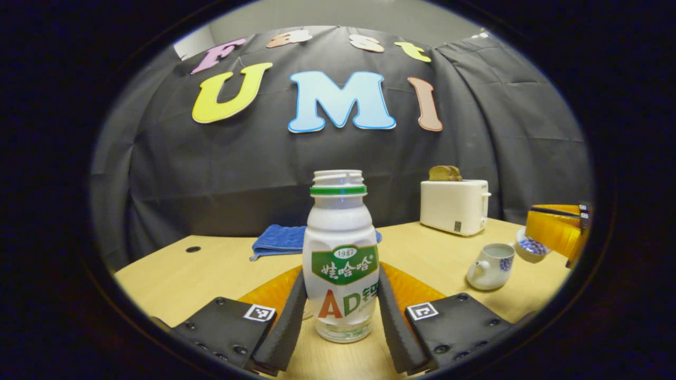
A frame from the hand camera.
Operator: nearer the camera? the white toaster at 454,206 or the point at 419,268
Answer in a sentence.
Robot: The point at 419,268 is closer.
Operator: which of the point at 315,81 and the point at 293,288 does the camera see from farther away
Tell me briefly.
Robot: The point at 315,81, I'd say.
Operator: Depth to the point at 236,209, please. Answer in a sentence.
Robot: The camera is 51.7 cm from the point at 236,209.
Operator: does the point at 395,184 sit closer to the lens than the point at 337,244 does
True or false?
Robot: False.
